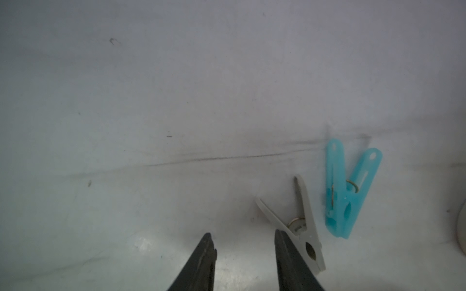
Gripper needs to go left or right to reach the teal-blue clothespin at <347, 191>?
Right.
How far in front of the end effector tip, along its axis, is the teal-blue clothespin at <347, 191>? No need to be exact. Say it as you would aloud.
Twenty-three millimetres.
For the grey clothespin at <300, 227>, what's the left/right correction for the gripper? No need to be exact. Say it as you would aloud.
Right: forty millimetres.
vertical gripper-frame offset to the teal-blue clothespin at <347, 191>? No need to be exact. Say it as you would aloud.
Up: twelve millimetres.
